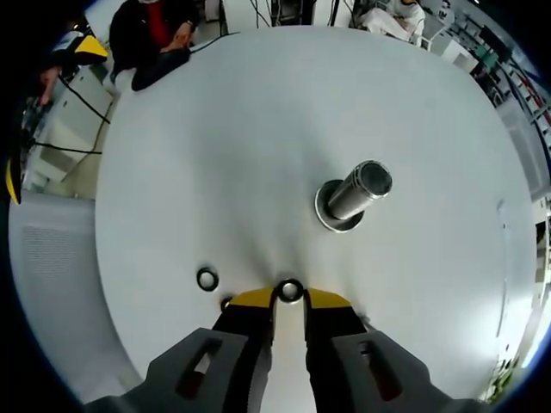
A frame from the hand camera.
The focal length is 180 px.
Please tell me the depth of the bolt at pixel x=353, y=194 as seen from the camera. Use m.
Answer: 0.082 m
does pixel x=149, y=159 exceed 0.3 m in distance from the camera
Reply YES or NO.
Answer: NO
Find which of the small washer at pixel x=290, y=290 and pixel x=177, y=81 lies farther from the camera.
Answer: Pixel x=177, y=81
Depth to pixel x=272, y=140, please. Use m.
Answer: 0.153 m
Please report the distance between the lens and pixel x=157, y=126. Use m.
Answer: 0.161 m
Depth to pixel x=160, y=237, please. Use m.
Answer: 0.134 m
whether pixel x=390, y=126 is farther from the viewer than pixel x=403, y=254
Reply YES or NO.
Answer: YES
Between the bolt at pixel x=353, y=194 and the small washer at pixel x=290, y=290, how far is it, in m?
Answer: 0.083 m
